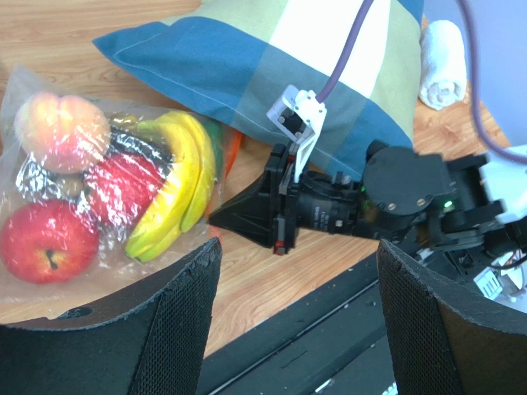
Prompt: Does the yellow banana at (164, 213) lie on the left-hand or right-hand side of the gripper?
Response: left

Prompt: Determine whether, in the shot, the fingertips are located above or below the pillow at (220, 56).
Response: below

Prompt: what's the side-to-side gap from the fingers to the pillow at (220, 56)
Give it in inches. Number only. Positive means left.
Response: +3.5

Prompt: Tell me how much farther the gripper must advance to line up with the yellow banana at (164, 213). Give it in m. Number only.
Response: 0.132

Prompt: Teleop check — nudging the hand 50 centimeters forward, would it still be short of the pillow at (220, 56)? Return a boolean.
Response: false

